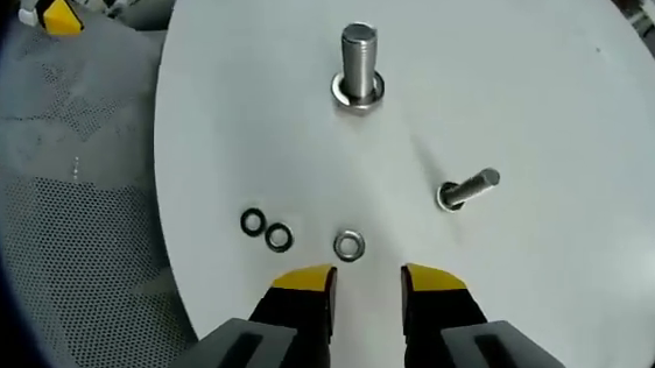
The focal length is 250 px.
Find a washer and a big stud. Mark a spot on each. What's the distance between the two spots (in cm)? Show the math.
Washer: at (349, 247), depth ≈ 14.6 cm
Big stud: at (358, 65), depth ≈ 13.1 cm
Gap across the image ≈ 10.7 cm
Depth gap = 14.6 − 13.1 = 1.5 cm
Straight-line distance = √(gap across the image² + depth gap²) = √(10.7² + 1.5²) = 10.8 cm
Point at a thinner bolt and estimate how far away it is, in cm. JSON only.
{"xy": [470, 189], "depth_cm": 11.7}
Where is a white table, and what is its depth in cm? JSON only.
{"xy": [527, 65], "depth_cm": 19.7}
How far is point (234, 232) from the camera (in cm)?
14.7
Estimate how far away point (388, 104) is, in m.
0.178
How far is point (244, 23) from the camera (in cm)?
21.2
